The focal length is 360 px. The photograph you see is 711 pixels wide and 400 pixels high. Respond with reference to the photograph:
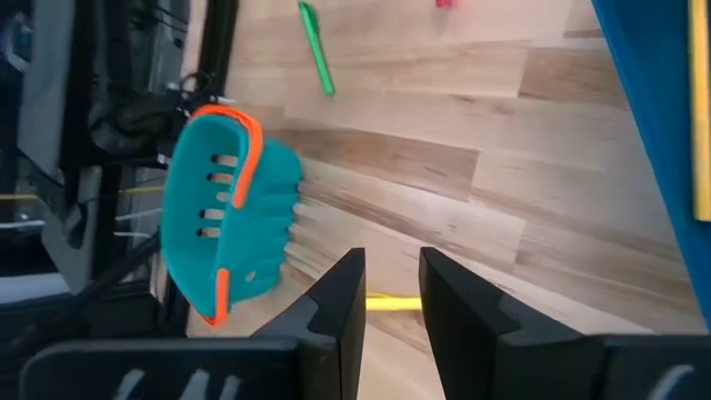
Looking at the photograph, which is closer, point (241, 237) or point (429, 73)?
point (429, 73)

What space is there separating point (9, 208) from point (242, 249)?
3425 mm

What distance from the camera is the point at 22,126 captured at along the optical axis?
107.7cm

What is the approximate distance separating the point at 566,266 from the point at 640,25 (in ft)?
0.53

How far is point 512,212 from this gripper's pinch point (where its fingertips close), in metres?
0.20

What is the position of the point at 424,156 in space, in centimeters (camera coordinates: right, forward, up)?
(5.7, 32.9, 4.1)

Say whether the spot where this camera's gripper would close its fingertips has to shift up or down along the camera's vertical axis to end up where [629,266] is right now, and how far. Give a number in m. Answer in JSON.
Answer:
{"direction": "down", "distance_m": 0.023}

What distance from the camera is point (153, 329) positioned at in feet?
2.00

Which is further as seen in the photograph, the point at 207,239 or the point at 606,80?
the point at 207,239

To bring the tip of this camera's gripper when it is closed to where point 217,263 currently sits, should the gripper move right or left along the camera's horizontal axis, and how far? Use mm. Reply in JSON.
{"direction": "left", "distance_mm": 158}

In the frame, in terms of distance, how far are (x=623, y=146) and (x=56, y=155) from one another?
1.03 metres

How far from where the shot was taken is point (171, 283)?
652mm

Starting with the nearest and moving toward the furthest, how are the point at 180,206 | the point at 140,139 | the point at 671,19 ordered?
the point at 671,19 → the point at 180,206 → the point at 140,139

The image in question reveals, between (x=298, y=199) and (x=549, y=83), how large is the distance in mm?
294

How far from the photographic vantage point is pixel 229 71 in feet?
1.89

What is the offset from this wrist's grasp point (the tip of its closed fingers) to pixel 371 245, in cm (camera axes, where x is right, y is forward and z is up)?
(-0.1, 25.5, -2.6)

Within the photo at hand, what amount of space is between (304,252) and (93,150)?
2.389ft

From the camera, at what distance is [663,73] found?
8.55 inches

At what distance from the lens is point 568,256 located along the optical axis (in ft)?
0.82

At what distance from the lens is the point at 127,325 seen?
0.61m

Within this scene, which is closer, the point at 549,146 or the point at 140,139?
the point at 549,146

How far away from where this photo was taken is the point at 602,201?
0.24 metres

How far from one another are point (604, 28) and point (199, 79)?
1.911ft

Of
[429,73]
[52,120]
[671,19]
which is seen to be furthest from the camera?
[52,120]

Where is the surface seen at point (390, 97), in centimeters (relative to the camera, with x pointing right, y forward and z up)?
(2.8, 35.8, 10.3)

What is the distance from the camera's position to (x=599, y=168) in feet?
0.79

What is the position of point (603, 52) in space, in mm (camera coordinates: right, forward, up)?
(163, 241, 100)
